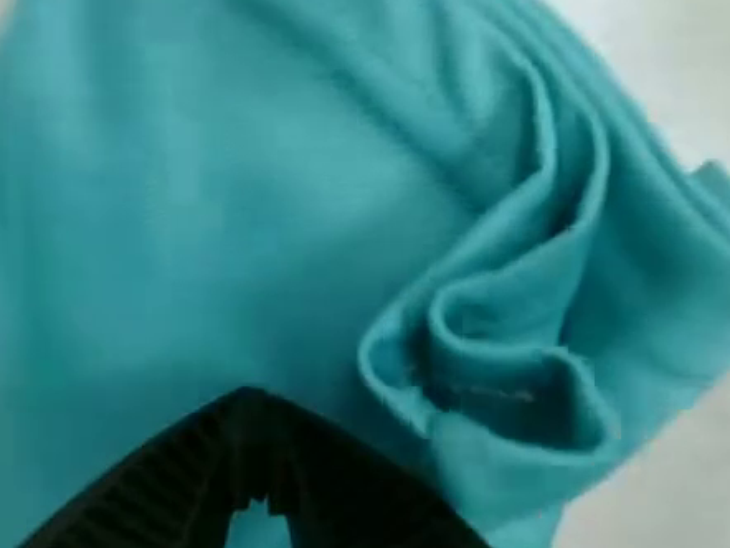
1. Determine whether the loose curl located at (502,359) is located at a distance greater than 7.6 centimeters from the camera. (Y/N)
Y
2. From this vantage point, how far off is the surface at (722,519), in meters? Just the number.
0.185
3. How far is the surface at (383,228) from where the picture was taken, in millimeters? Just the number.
143
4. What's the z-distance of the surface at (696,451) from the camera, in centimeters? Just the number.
17.8
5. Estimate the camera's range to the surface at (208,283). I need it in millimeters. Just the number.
145
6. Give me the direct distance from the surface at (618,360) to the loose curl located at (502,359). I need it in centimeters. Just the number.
2.4
